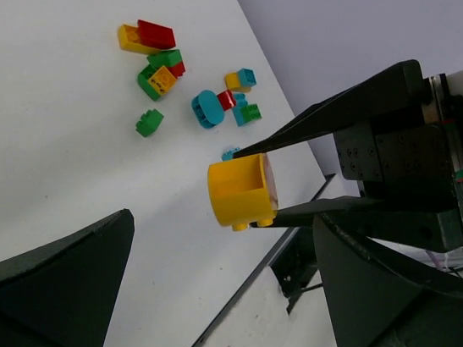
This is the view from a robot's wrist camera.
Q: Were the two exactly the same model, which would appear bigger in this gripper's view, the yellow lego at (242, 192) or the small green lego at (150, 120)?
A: the yellow lego
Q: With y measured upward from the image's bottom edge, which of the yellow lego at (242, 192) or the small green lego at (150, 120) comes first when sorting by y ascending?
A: the yellow lego
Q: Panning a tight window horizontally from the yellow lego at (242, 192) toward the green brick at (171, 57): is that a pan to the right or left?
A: left
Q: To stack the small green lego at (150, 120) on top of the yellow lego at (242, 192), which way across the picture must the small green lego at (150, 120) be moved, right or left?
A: right
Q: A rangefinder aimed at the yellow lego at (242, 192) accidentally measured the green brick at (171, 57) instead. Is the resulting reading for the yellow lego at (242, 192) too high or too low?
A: too high
